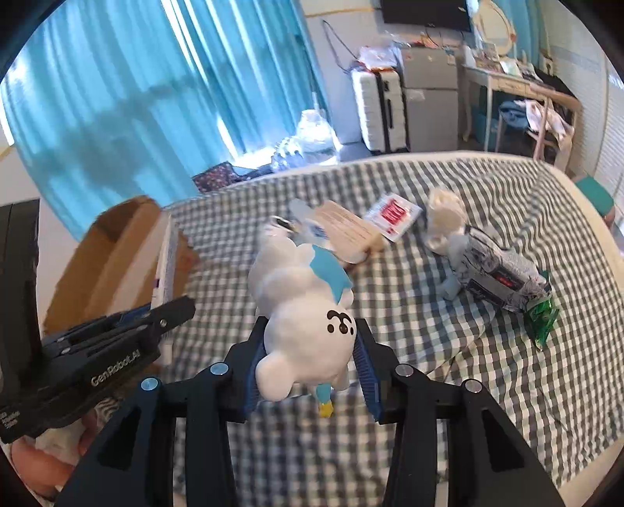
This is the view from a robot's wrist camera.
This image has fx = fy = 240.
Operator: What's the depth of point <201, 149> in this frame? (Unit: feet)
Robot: I'd estimate 5.1 ft.
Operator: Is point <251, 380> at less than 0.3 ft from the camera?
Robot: Yes.
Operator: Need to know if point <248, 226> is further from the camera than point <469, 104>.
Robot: No.
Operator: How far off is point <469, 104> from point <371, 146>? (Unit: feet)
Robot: Just about 3.2 ft.
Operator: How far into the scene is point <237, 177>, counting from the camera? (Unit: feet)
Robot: 5.3 ft from the camera.
